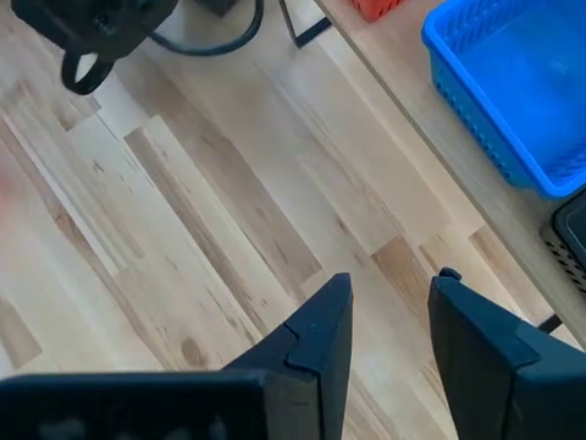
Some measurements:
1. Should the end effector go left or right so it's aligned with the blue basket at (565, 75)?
For the blue basket at (565, 75), it's right.
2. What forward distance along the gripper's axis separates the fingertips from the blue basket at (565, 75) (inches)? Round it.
About 7 inches, forward only.
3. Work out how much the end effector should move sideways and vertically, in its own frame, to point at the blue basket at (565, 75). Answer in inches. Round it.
Shift 5 inches to the right and 2 inches up.
